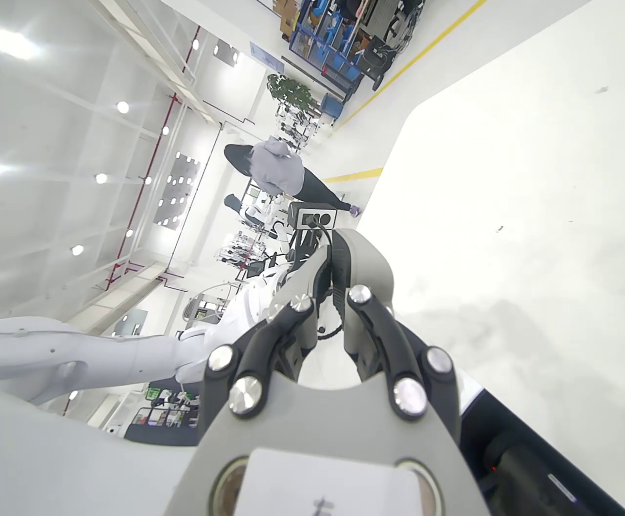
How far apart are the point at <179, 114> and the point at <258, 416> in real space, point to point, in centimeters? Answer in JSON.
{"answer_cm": 798.0}

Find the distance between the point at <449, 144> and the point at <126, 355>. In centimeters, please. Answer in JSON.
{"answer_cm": 78.1}

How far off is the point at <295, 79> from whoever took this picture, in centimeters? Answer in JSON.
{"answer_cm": 442.5}

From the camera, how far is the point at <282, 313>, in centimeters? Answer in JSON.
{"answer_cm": 8.4}

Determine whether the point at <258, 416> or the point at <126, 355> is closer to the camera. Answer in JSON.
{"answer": "point at <258, 416>"}

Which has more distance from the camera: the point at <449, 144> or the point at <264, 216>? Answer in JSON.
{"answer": "point at <264, 216>"}

